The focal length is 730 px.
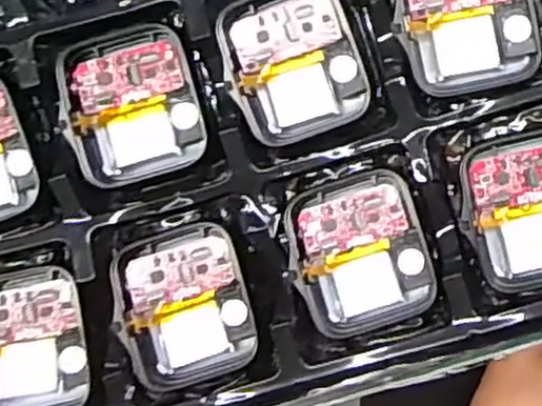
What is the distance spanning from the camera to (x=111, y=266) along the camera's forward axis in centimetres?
22.7

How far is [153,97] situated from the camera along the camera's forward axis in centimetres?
22.6

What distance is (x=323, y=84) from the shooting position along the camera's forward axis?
0.685ft

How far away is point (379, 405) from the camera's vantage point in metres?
0.54

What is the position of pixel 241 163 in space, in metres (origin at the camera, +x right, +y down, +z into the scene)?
(-0.006, -0.012, 0.219)

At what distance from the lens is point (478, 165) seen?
19.5cm

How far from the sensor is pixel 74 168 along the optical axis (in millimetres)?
230

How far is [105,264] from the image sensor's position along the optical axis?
0.23 meters

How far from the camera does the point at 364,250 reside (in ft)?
0.69

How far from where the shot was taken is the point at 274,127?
0.22 m

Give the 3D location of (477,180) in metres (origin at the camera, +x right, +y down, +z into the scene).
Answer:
(0.057, -0.006, 0.196)

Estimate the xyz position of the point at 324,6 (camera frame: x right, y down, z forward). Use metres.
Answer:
(0.016, -0.055, 0.205)

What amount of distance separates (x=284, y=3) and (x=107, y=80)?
0.06 m
